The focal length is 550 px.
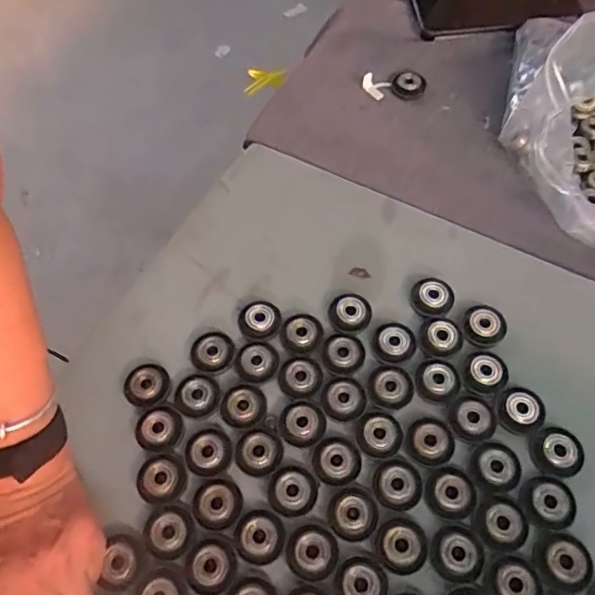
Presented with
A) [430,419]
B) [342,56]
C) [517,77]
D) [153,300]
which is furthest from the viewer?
[342,56]

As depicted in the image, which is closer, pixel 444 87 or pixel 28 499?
pixel 28 499

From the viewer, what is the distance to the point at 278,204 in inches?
18.80

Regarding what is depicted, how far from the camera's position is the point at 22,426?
31.2 centimetres

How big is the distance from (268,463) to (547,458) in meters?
0.183

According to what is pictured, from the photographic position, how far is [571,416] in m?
0.368

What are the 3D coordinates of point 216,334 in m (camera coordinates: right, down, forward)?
(-0.061, 0.027, 0.412)

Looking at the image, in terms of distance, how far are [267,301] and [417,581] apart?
8.47 inches

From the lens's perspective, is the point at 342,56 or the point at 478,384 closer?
the point at 478,384

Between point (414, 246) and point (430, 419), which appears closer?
point (430, 419)

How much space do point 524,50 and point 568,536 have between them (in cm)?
42.8

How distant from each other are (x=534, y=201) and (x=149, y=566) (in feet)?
1.305

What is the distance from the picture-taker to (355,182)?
489mm

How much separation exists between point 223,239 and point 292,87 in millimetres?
191

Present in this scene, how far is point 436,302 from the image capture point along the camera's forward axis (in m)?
0.415

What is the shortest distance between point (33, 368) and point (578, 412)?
1.129 ft

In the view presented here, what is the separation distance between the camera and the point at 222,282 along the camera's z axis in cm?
44.1

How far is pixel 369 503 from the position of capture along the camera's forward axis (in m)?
0.347

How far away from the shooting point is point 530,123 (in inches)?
18.30

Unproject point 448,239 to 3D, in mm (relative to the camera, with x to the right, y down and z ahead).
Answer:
(125, -49, 456)

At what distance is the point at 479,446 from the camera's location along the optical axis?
1.194 ft

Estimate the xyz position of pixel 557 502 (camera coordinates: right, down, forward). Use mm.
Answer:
(162, 128, 342)

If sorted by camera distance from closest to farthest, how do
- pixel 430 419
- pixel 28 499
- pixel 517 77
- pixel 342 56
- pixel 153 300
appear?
pixel 28 499
pixel 430 419
pixel 153 300
pixel 517 77
pixel 342 56
